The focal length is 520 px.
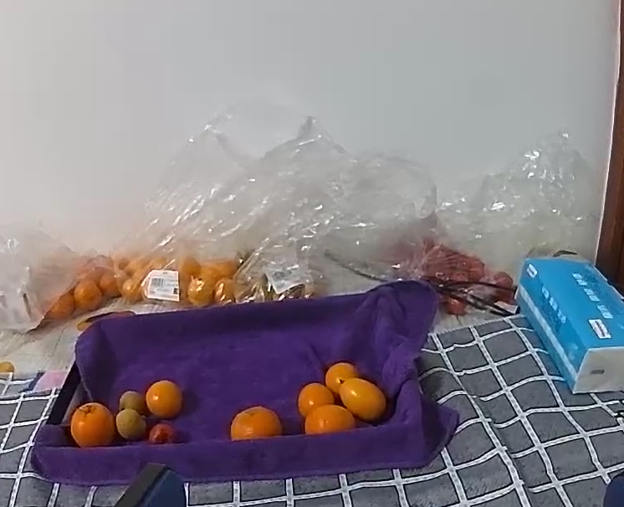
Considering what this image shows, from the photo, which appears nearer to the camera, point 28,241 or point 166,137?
point 28,241

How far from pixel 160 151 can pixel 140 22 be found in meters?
0.181

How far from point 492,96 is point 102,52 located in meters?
0.527

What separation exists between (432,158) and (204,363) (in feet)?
1.311

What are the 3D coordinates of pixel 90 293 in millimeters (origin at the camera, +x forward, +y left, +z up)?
(653, 301, -44)

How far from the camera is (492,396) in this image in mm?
434

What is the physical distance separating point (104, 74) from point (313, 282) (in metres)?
0.403

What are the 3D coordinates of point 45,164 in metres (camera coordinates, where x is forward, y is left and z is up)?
(0.678, 0.392, 0.140)

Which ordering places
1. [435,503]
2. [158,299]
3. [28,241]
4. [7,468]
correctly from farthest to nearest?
1. [158,299]
2. [28,241]
3. [7,468]
4. [435,503]

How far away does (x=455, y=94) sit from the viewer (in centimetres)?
64.7

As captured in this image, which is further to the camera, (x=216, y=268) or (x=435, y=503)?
(x=216, y=268)

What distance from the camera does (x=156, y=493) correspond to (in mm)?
94

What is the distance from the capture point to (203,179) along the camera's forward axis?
0.627 meters

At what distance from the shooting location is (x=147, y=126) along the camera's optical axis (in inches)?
26.16

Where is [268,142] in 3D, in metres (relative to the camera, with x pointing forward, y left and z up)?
(0.676, 0.059, 0.148)

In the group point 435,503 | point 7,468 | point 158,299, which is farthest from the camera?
point 158,299

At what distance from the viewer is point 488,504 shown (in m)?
0.321

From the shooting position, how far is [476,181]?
688 mm

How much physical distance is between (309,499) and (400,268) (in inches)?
11.89

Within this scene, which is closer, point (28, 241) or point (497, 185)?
point (28, 241)

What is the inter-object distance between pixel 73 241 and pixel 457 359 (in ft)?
1.883

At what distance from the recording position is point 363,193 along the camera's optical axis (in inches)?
23.13

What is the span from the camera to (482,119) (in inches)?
25.94
